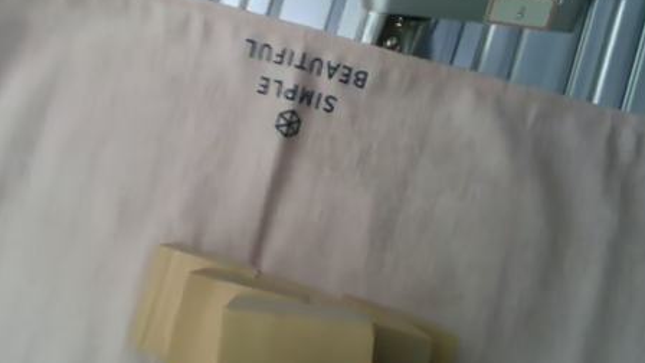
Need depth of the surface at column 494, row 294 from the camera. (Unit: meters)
It's 0.433 meters away.

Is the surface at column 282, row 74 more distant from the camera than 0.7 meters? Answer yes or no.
no

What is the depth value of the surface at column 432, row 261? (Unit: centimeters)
43.1 centimeters.

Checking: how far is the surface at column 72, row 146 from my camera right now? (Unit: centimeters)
Around 41.3 centimeters.

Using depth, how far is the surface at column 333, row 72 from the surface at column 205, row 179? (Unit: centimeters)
My estimate is 10.9 centimeters.

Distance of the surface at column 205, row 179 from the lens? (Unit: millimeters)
Approximately 420 millimeters.

